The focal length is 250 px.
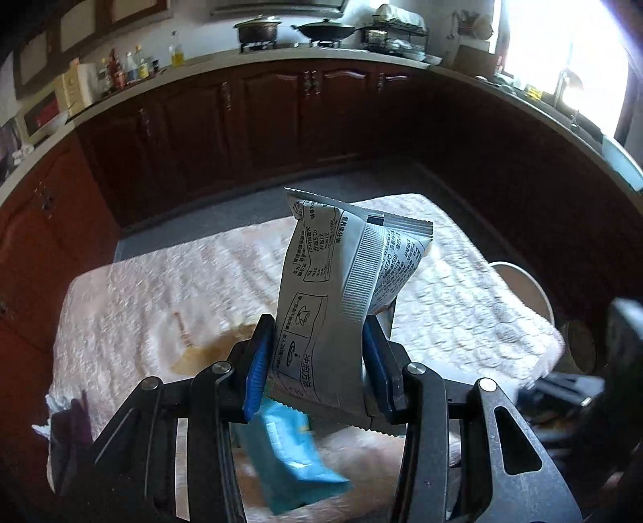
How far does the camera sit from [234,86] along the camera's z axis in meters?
0.883

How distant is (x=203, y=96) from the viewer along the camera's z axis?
851 mm

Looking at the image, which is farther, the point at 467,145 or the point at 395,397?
the point at 467,145

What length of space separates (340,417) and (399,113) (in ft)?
5.594

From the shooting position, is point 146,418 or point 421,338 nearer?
point 146,418

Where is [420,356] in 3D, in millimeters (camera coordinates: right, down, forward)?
(134, 120, 288)

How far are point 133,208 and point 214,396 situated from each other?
1.434m

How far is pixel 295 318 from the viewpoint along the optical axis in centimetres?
10.7

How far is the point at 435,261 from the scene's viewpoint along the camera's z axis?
39.0 cm

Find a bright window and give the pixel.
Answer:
(562, 52)

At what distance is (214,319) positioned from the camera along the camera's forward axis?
1.048ft

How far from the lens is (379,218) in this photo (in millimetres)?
118

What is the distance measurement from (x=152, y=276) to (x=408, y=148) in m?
1.802

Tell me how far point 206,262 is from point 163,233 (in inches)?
40.13

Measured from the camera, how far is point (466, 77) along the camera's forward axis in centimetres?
91.0

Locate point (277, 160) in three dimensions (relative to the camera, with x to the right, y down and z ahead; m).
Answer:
(-0.229, -0.574, 1.297)

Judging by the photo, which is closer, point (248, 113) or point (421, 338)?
point (421, 338)

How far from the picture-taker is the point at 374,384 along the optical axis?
8.2 cm

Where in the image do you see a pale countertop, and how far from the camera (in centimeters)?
(193, 66), 71.9 centimeters
